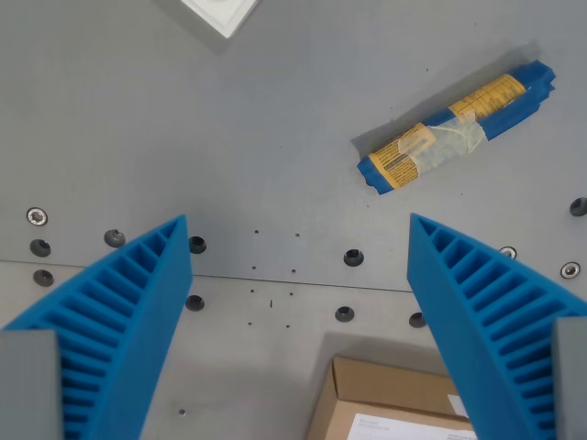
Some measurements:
For this image, determine the depth of the spot at x=149, y=20. Report lengths in centimeters. Just the number.
40.3
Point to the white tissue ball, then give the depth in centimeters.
not visible
At which pixel can you see a grey table, and how far away, in centimeters?
x=138, y=119, 43.6 cm
Are the camera and the cardboard box separated by more than 30 cm? (Y/N)
Y
Tell me how far into the scene the spot at x=382, y=393 sits, measured from the camera. Report lengths in centimeters. Just the number.
49.9
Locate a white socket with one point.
not in view
